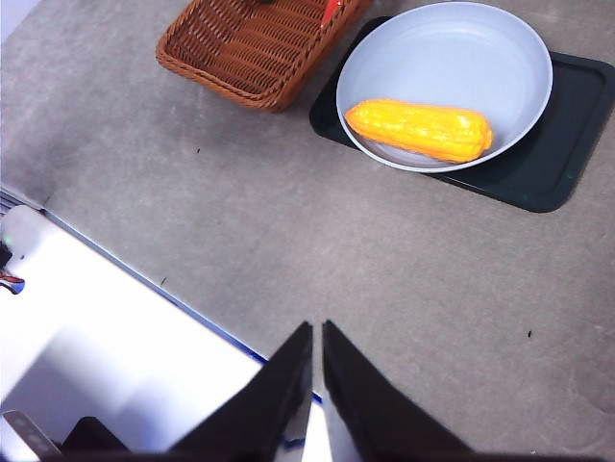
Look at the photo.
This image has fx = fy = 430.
I want the one farther from the camera, the point at column 41, row 69 or the point at column 440, row 379. -> The point at column 41, row 69.
Straight-line distance, the point at column 66, row 313 to the point at column 41, row 69? -> ~42.1 cm.
Which is nearer to us in this shot, the point at column 448, row 319 or the point at column 148, row 230? -> The point at column 448, row 319.
